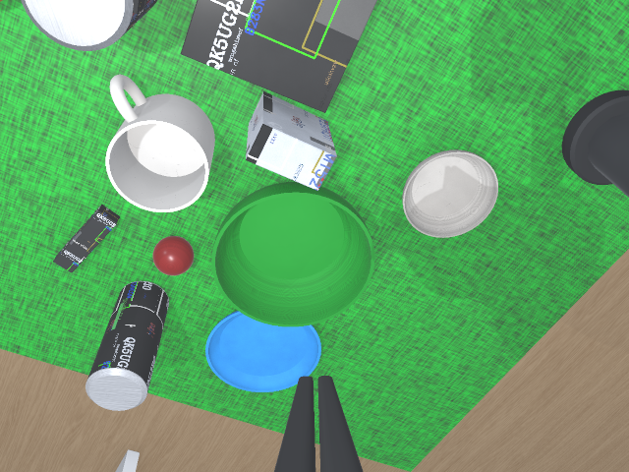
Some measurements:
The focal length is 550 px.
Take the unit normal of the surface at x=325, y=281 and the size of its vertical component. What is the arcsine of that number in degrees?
38
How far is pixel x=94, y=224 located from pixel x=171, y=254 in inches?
3.1
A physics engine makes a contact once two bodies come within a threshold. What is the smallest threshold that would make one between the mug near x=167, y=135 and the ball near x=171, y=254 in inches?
2.2
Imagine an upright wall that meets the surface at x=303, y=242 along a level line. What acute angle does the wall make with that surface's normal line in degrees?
0
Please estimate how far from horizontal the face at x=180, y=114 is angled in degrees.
90
